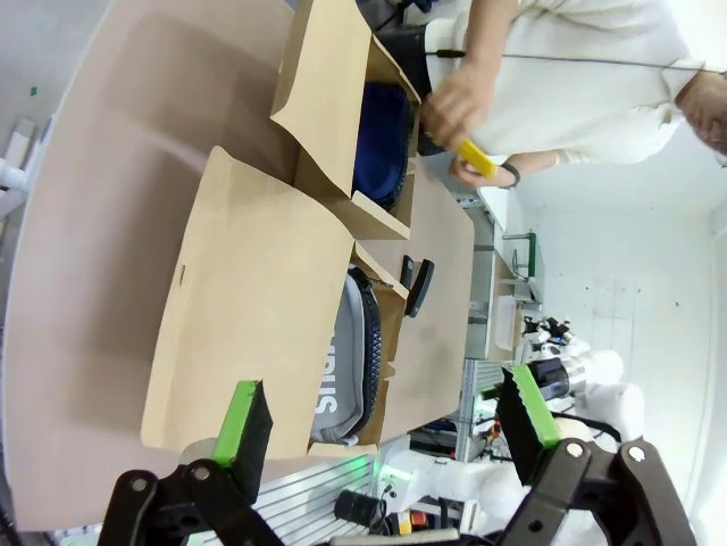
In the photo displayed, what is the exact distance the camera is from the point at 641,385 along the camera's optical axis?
2.719m

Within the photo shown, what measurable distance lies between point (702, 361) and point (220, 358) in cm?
361.7

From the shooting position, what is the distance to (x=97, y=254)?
0.279 m

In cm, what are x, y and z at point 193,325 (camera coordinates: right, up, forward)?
(-12.3, -3.4, 28.0)

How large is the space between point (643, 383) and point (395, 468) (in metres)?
2.757

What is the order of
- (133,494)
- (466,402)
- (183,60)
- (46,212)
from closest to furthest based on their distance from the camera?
1. (133,494)
2. (46,212)
3. (183,60)
4. (466,402)

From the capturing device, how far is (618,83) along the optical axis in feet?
1.971

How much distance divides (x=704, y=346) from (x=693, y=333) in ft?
0.497

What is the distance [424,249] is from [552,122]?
1.272 feet

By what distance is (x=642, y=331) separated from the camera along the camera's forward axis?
111.26 inches

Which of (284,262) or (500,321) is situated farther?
(500,321)

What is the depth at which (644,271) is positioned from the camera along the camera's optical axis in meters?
2.926

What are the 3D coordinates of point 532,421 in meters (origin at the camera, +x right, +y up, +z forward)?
(0.047, -0.040, 0.104)

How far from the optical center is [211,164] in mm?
304

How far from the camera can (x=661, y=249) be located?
287.6 cm

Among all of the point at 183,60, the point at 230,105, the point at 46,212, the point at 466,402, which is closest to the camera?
the point at 46,212

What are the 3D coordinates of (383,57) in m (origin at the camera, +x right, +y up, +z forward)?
(0.029, 0.316, 0.532)

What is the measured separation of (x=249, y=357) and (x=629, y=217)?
12.290 ft

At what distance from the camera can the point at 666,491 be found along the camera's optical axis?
68 millimetres

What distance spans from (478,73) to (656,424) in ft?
10.856

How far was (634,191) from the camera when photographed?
9.394 feet

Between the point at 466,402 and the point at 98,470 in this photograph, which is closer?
the point at 98,470

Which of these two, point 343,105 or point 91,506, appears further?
point 343,105
